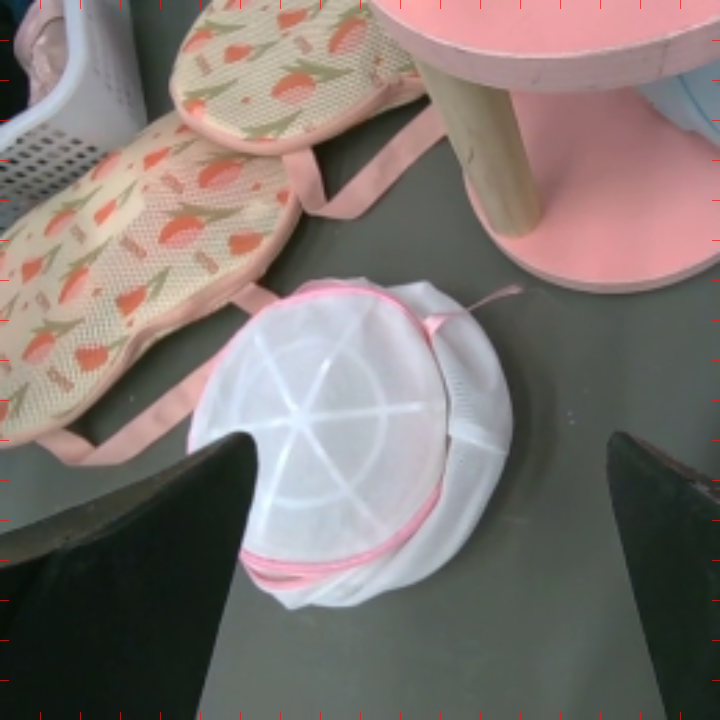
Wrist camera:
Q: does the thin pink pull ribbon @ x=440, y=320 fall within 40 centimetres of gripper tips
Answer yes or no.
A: Yes
